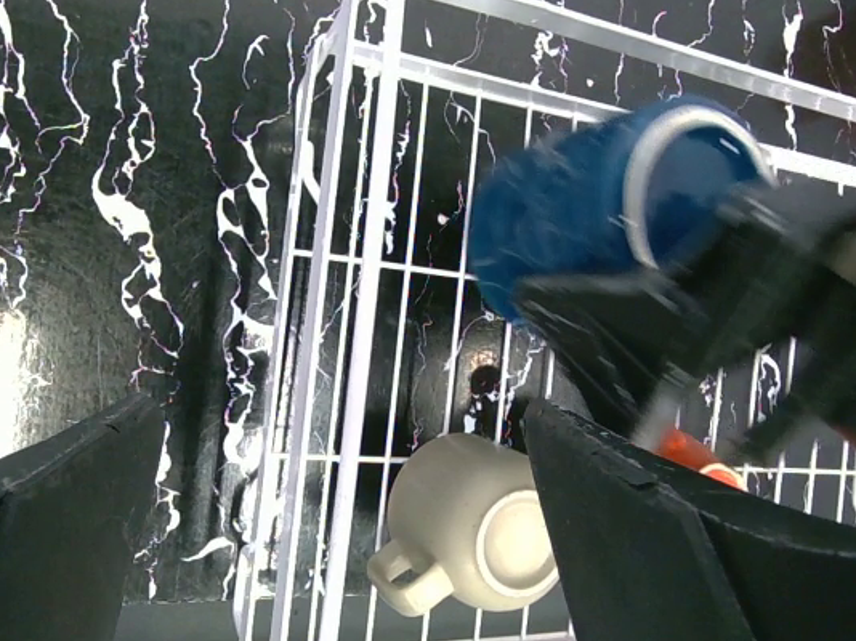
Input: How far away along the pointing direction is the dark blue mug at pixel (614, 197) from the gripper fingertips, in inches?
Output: 3.3
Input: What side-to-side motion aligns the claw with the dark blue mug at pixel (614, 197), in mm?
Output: right by 86
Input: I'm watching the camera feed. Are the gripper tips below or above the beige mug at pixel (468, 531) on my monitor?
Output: above
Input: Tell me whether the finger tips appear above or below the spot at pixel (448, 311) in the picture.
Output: below
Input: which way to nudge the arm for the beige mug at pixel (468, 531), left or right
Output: right
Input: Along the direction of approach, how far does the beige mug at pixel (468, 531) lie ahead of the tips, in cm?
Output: 1.0
